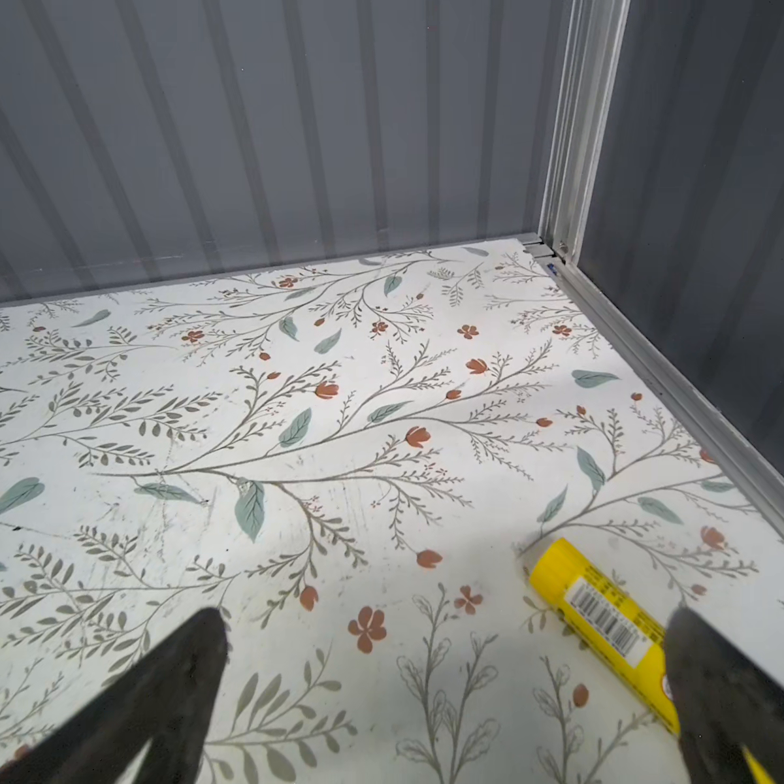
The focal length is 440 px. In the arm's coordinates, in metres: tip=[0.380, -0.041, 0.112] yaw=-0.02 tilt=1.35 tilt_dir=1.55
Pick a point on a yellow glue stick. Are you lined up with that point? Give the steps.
Yellow glue stick: pixel (603, 610)
Going straight down, the gripper lands at: (437, 765)
Offset right in the image ~ 0.065 m
Offset up in the image ~ 0.040 m
Image right, in the arm's axes = (cos(yaw), sin(yaw)) = (cos(-0.02), sin(-0.02)) = (1.000, -0.020)
Image up, in the arm's axes = (-sin(yaw), cos(yaw)) = (0.020, 1.000)
Move = offset right * image right + offset up * image up = 0.065 * (1.000, -0.020) + 0.040 * (0.020, 1.000) = (0.066, 0.039) m
Target = tip + move = (0.380, -0.041) + (0.066, 0.039) = (0.446, -0.002) m
Distance to move = sqrt(0.066**2 + 0.039**2) = 0.077 m
Lined up (within 0.02 m)? 0.077 >= 0.02, so no
